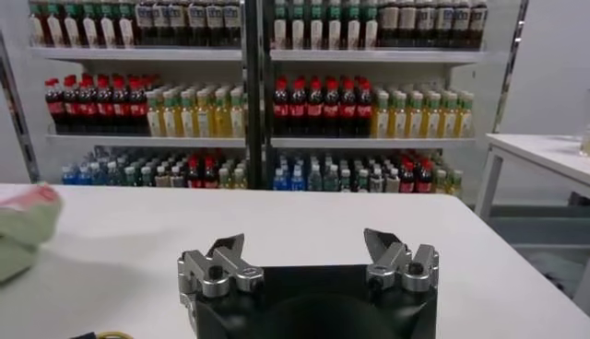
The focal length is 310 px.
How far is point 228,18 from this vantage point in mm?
1216

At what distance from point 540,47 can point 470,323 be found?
6.423 ft

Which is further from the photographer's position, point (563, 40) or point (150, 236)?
point (563, 40)

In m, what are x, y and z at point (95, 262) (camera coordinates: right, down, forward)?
(-0.280, 0.122, 0.418)

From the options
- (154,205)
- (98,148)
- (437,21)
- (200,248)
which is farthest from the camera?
(98,148)

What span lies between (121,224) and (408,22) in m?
1.219

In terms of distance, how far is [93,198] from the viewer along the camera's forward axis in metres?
0.596

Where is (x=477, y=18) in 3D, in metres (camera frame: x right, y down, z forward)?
(0.706, -0.607, 1.192)

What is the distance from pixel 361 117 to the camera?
1302 mm

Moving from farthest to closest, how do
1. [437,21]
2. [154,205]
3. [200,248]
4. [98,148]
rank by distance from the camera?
1. [98,148]
2. [437,21]
3. [154,205]
4. [200,248]

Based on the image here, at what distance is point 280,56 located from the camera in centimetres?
120.3

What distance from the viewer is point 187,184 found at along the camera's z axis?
4.617 ft

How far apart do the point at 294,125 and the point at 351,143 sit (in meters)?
0.256

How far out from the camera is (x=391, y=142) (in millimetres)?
1291

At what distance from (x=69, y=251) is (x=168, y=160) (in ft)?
3.580

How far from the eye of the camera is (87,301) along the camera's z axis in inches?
13.76

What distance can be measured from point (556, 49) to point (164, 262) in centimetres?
218.9

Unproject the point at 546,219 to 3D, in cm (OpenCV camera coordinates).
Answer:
(166.9, 31.3, 204.1)

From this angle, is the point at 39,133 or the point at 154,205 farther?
the point at 39,133

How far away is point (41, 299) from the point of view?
0.351m

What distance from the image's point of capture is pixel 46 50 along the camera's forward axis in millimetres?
1226

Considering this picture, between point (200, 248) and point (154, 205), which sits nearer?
point (200, 248)

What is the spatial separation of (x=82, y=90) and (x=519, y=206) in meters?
2.578
